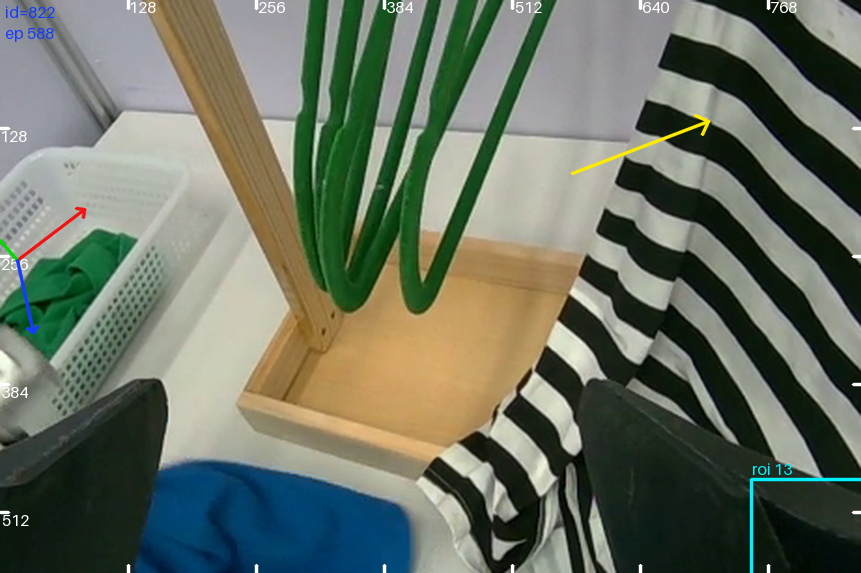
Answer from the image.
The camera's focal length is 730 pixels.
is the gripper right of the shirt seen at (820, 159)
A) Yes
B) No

B

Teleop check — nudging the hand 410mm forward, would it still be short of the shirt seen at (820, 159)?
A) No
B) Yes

A

